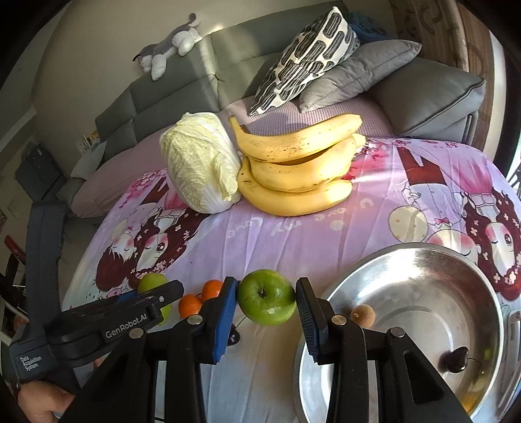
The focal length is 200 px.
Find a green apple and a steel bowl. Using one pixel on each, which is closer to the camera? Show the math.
Green apple: at (264, 294), depth ≈ 10.8 cm
Steel bowl: at (427, 290), depth ≈ 16.0 cm
Depths: 10.8 < 16.0
Closer to the camera: green apple
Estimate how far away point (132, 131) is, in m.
1.193
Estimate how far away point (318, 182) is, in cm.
25.0
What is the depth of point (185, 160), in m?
0.227
